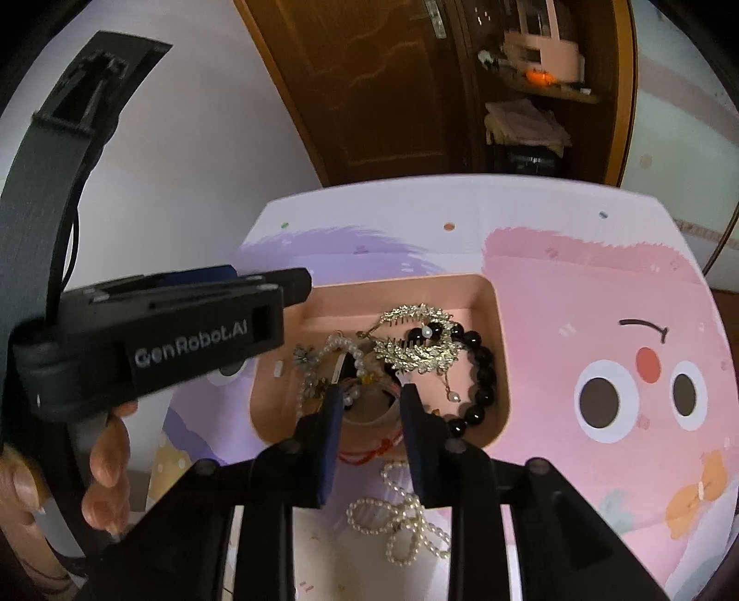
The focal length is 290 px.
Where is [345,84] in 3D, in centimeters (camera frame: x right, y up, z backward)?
(-11.5, 107.6, -96.6)

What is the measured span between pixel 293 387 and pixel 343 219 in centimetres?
21.7

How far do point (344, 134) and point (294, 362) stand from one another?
1.391 meters

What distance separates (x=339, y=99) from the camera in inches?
40.99

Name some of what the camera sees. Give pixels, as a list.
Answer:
- pearl string [402,523]

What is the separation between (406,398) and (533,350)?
0.145 metres

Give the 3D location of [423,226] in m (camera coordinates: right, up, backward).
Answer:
(0.059, 0.102, -0.299)

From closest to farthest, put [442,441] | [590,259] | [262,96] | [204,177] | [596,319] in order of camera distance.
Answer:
[442,441], [596,319], [590,259], [204,177], [262,96]

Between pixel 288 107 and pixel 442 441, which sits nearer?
pixel 442 441

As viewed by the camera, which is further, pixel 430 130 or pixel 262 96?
pixel 430 130

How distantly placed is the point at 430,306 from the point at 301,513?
7.74 inches

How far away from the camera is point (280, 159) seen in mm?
1111

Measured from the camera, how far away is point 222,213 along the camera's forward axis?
850mm

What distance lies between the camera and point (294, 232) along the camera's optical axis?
1.178ft

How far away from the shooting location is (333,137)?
4.052ft

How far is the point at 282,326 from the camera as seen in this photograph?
0.272ft

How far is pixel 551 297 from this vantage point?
0.702ft

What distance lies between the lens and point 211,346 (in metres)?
0.064
